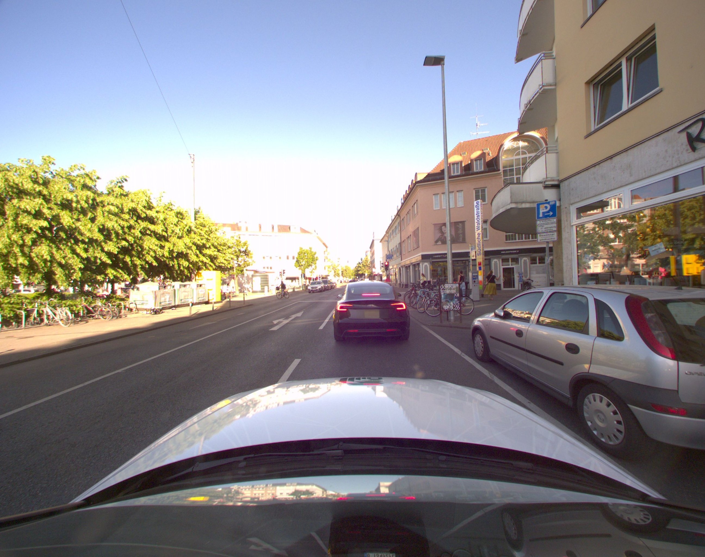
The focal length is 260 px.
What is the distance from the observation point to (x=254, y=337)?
7111 millimetres

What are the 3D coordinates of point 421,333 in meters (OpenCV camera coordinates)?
(1.75, 1.51, 7.15)

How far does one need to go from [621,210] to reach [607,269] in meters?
1.55

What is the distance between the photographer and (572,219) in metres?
8.18

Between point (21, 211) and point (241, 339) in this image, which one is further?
point (21, 211)

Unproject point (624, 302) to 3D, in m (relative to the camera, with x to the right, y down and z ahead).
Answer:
(2.34, 0.22, 2.31)

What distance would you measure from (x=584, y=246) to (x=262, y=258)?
80.0m

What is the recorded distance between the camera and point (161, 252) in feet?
51.7

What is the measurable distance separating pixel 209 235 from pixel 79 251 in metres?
9.85

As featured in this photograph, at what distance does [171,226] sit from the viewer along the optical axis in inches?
630

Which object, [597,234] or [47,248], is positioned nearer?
[597,234]

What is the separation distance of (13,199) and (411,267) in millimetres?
29929

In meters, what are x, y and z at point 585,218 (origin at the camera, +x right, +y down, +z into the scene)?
(6.65, -1.69, 7.68)

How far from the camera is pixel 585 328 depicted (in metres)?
2.56

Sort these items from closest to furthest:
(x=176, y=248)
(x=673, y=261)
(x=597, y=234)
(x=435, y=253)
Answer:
(x=673, y=261) < (x=597, y=234) < (x=176, y=248) < (x=435, y=253)

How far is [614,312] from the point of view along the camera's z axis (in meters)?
2.34

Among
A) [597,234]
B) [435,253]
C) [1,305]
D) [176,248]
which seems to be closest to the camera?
[597,234]

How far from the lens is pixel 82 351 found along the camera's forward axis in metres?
6.73

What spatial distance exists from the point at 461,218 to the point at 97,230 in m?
26.3

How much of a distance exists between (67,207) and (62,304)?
4.28 m

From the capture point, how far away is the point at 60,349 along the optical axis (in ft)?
22.6

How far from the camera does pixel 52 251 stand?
1006 centimetres

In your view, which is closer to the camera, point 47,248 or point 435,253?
point 47,248
